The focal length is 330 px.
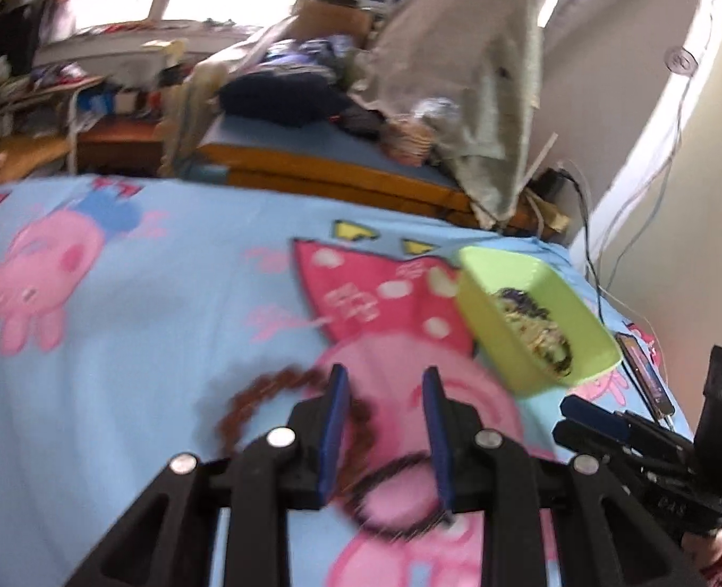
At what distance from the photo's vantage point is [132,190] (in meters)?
0.29

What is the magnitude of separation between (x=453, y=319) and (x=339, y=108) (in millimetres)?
469

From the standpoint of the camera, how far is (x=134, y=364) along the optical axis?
165 millimetres

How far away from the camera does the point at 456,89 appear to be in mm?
456

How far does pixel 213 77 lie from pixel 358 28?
647 millimetres

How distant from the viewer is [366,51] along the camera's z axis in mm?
793

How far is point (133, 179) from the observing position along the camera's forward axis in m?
0.30

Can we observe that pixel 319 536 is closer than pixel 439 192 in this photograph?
Yes

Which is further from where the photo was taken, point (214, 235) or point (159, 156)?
point (159, 156)

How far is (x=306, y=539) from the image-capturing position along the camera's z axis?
0.427 feet

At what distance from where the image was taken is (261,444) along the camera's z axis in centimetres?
7.4

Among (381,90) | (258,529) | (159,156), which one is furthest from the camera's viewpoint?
(159,156)

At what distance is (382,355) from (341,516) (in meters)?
0.12

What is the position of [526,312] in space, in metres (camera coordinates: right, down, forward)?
(0.191, 0.021, 0.346)

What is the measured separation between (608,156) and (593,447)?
61.7 centimetres

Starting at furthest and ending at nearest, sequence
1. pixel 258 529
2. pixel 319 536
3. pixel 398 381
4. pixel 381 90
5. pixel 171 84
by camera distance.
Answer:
pixel 171 84, pixel 381 90, pixel 398 381, pixel 319 536, pixel 258 529

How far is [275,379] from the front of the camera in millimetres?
185

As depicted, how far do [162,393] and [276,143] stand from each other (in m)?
0.36

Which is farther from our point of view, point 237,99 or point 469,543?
point 237,99

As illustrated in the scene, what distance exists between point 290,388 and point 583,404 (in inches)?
7.91

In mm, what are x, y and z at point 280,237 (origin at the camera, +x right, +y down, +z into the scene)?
(-79, -55, 313)

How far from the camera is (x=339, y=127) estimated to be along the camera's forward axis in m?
0.54

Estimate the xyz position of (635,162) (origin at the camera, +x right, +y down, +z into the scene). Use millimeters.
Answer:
(541, -269, 441)
